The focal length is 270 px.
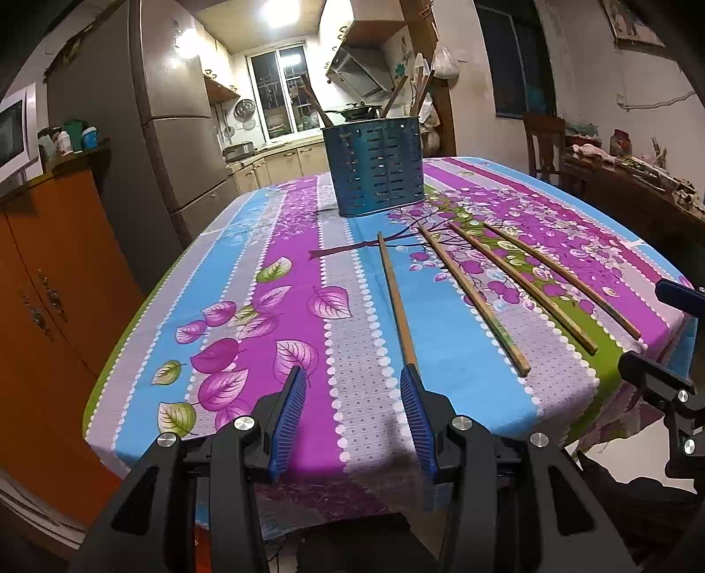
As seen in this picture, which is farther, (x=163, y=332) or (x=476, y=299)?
(x=163, y=332)

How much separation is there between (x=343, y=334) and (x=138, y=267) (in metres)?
1.031

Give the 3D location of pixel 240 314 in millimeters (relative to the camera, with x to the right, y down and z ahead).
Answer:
(-107, 13, 247)

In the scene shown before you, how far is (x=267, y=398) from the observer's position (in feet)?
0.304

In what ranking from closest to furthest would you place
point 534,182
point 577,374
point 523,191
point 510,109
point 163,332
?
point 577,374 < point 163,332 < point 523,191 < point 534,182 < point 510,109

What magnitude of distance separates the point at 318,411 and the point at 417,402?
0.080m

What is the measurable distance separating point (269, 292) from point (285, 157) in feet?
10.005

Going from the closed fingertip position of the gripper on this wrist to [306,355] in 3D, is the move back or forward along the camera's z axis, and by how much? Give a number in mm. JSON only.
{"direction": "forward", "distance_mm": 62}

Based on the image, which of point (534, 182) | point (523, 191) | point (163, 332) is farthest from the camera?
point (534, 182)

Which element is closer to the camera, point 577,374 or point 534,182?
point 577,374

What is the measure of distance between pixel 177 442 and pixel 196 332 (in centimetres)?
20.3

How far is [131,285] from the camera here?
2.370 ft

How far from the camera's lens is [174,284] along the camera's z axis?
335 mm

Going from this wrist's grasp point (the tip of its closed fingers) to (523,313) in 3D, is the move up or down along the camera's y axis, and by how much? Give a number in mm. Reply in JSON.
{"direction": "up", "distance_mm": 24}

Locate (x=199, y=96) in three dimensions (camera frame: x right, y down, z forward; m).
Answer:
(-0.696, -0.930, 0.824)

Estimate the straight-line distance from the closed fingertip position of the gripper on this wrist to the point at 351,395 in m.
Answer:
0.037

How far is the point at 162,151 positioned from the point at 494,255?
0.949 m

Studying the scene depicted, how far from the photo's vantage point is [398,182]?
375mm

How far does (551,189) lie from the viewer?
423 millimetres

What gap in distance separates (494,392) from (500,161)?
75.17 inches

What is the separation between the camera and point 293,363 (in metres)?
0.187

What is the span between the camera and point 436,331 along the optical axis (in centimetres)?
18.8

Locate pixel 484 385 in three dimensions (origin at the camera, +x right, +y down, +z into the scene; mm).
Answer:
(80, 52, 145)

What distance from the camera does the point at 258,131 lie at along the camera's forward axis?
2814 mm

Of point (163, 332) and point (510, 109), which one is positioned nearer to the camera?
point (163, 332)

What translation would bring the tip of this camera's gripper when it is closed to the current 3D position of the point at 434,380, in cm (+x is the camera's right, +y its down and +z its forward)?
(5.1, 1.4, 2.5)

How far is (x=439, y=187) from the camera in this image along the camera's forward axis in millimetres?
461
